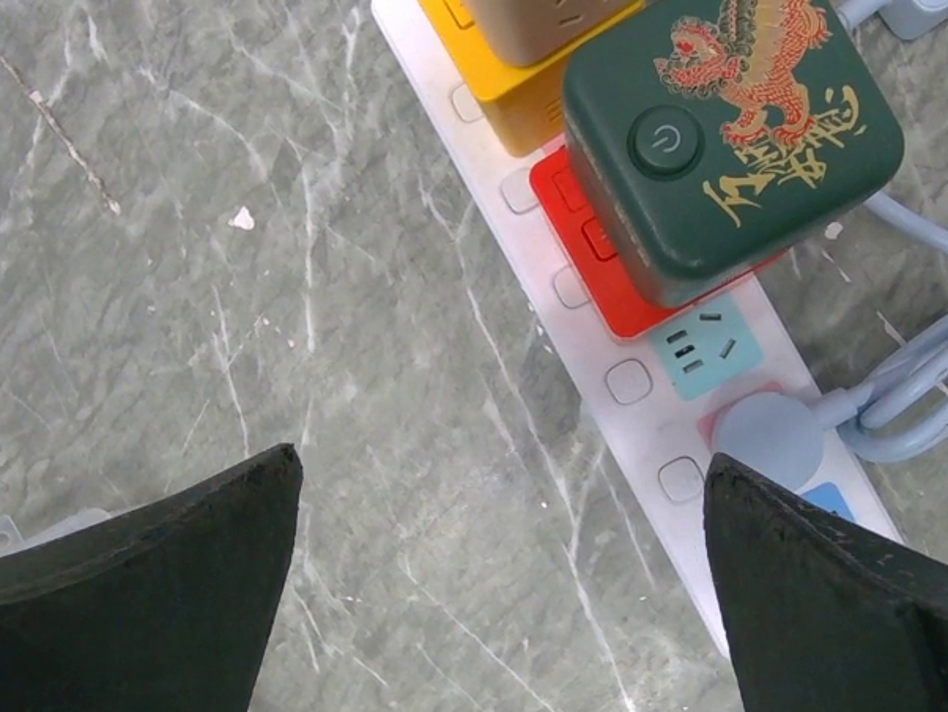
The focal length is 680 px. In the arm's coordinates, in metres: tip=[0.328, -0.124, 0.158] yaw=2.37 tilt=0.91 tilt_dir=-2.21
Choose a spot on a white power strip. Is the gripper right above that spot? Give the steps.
White power strip: at (654, 413)
Going straight down, the gripper lands at: (571, 428)
Error right in the picture ≈ 0.035 m
Error up in the picture ≈ 0.009 m
Picture right, in the arm's axes = (cos(yaw), sin(yaw)) = (cos(2.37), sin(2.37)) = (-0.717, 0.697)
Picture up, in the arm's axes = (-sin(yaw), cos(yaw)) = (-0.697, -0.717)
Move = error right * picture right + error up * picture up = 0.035 * (-0.717, 0.697) + 0.009 * (-0.697, -0.717) = (-0.031, 0.018) m
New position = tip + move = (0.328, -0.124) + (-0.031, 0.018) = (0.297, -0.106) m
Distance to move = sqrt((-0.031)^2 + 0.018^2) = 0.036 m
Lined up (within 0.02 m)? 0.036 >= 0.02, so no
